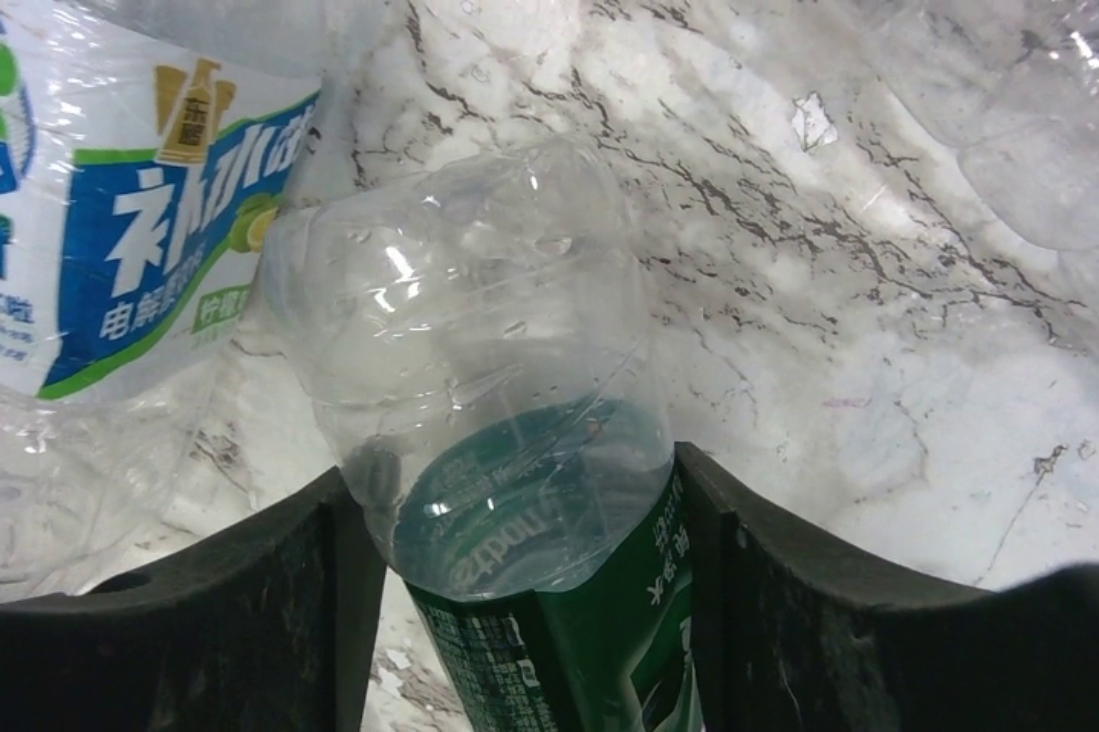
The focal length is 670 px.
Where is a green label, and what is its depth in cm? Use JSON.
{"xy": [567, 663], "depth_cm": 10.7}
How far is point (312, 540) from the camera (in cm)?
9.6
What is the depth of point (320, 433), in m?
0.186
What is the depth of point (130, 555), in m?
0.212
